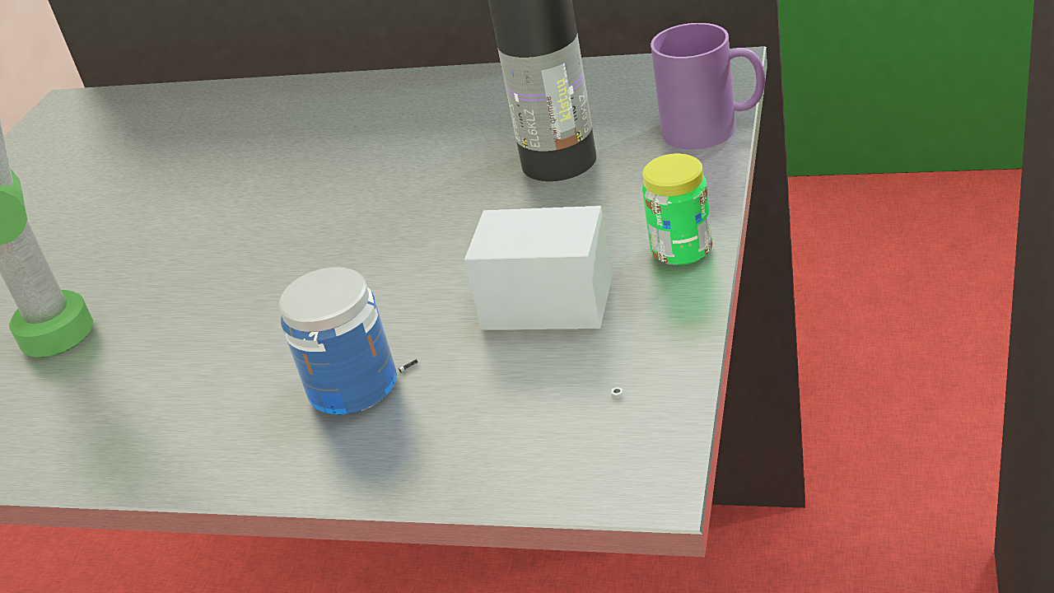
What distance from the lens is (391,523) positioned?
1036 mm

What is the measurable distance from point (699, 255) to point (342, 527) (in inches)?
17.42

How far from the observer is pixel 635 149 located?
1.45 m

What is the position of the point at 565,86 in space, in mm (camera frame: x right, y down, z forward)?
(41, -227, 1355)

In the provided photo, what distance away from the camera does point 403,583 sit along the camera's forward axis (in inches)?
87.80

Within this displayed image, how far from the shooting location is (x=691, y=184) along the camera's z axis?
1.19m

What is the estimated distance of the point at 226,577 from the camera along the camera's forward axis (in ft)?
7.59

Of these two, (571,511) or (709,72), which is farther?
(709,72)

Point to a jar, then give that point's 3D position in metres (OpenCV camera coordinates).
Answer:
(337, 340), at (-0.166, 0.038, 1.096)

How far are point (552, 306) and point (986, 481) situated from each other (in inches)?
51.61

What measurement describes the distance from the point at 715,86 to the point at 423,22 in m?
0.56

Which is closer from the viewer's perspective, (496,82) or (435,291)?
(435,291)

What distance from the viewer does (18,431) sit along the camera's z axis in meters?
1.22

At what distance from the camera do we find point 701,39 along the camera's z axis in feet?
4.68

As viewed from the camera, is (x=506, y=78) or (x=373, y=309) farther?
(x=506, y=78)

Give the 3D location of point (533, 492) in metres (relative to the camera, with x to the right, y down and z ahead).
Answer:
(0.006, 0.161, 1.030)

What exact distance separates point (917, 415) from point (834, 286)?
1.425ft

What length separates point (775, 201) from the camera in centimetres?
184.0
